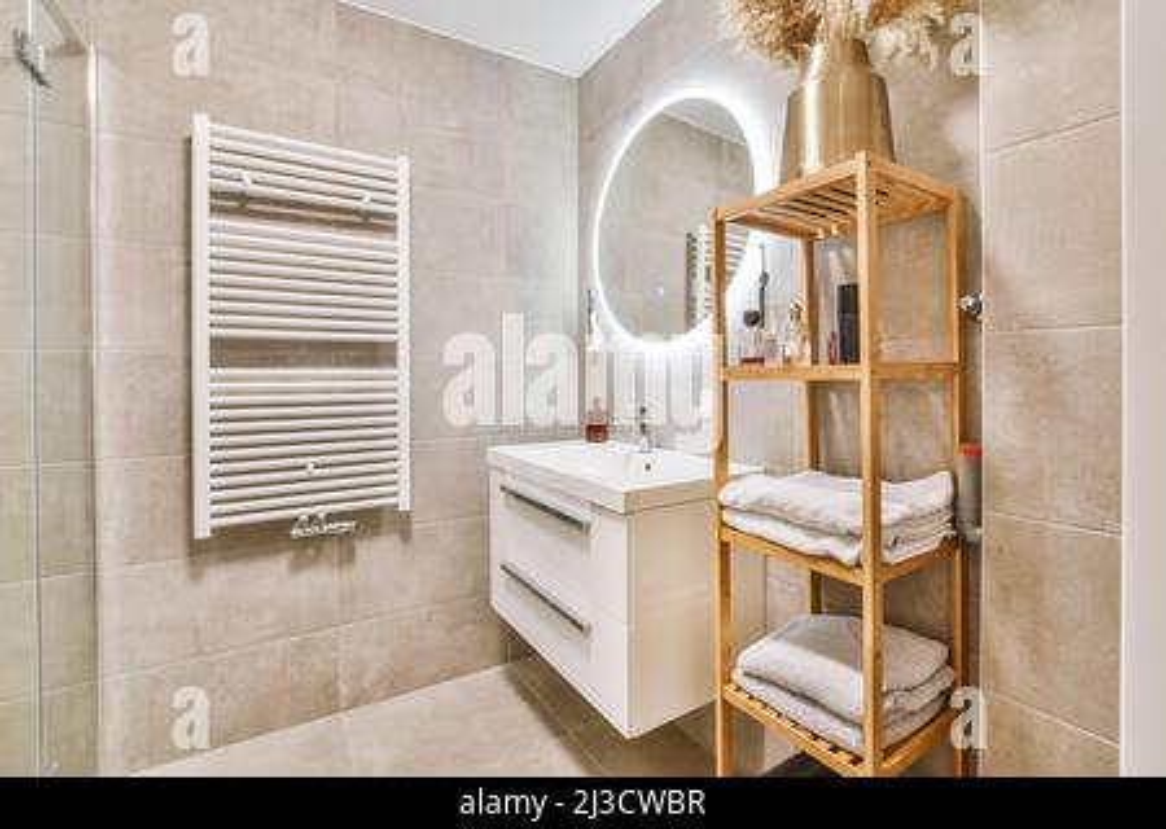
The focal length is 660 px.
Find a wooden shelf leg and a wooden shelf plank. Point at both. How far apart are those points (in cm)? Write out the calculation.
Wooden shelf leg: pixel (869, 459), depth ≈ 98.7 cm
Wooden shelf plank: pixel (840, 200), depth ≈ 120.8 cm
Difference across the image ≈ 46.3 cm
Depth difference = 120.8 − 98.7 = 22.1 cm
Straight-line distance = √(difference across the image² + depth difference²) = √(46.3² + 22.1²) = 51.3 cm
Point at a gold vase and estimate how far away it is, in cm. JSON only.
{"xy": [835, 110], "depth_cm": 109.8}
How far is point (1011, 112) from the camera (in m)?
0.950
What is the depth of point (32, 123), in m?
1.354
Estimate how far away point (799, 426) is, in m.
1.418
